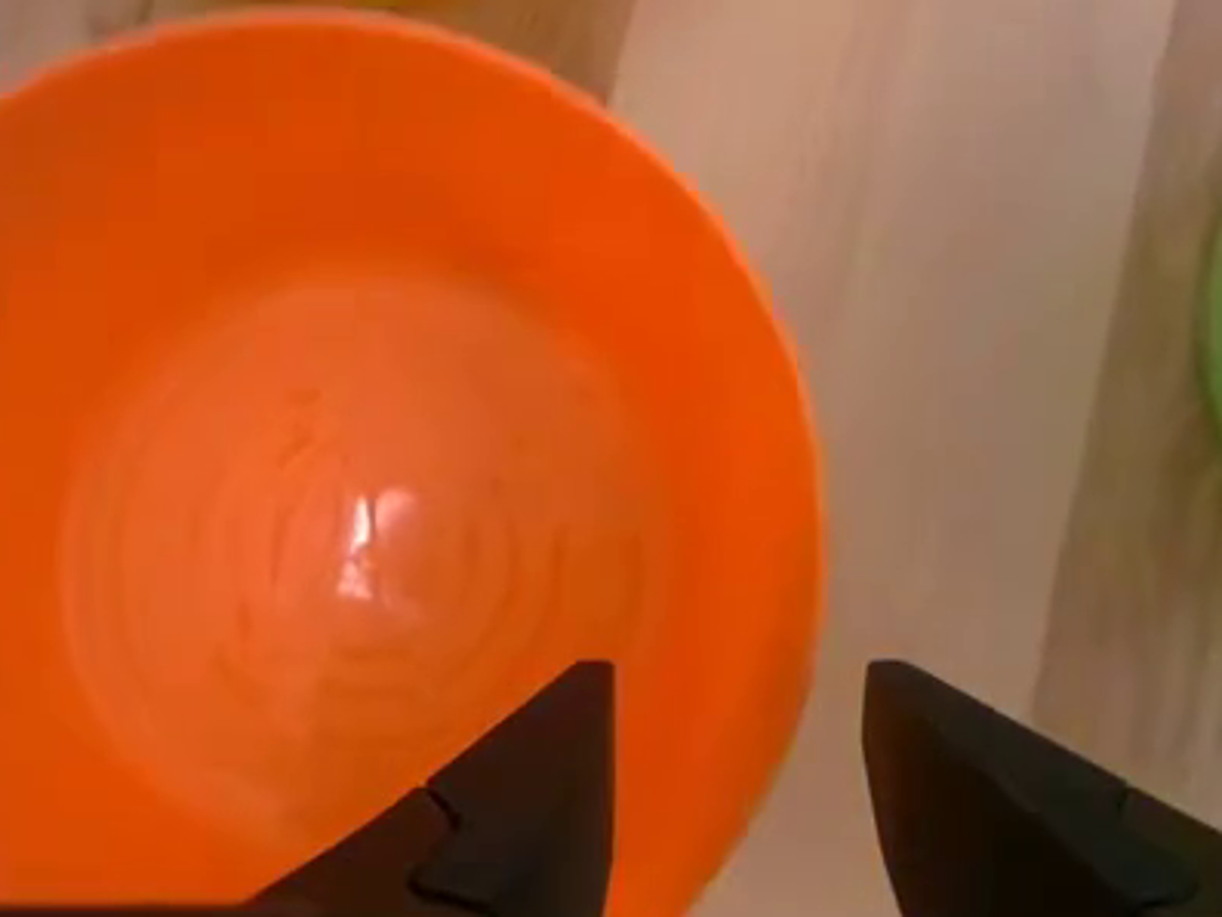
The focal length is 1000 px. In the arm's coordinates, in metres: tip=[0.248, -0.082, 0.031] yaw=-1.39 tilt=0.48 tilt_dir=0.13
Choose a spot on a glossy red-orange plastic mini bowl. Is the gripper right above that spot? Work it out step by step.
Glossy red-orange plastic mini bowl: at (266, 484)
Spot straight below the gripper: (745, 711)
Offset right in the picture ≈ -0.065 m
Offset up in the picture ≈ 0.031 m
Picture right, in the arm's axes = (cos(yaw), sin(yaw)) = (cos(-1.39), sin(-1.39)) = (0.180, -0.984)
Picture up, in the arm's axes = (-sin(yaw), cos(yaw)) = (0.984, 0.180)
Move = offset right × picture right + offset up × picture up = -0.065 × (0.180, -0.984) + 0.031 × (0.984, 0.180) = (0.019, 0.070) m
New position = tip + move = (0.248, -0.082) + (0.019, 0.070) = (0.267, -0.012) m
Length of the move = √(0.019² + 0.070²) = 0.073 m
Lined up (within 0.02 m)? 0.073 ≥ 0.02, so no
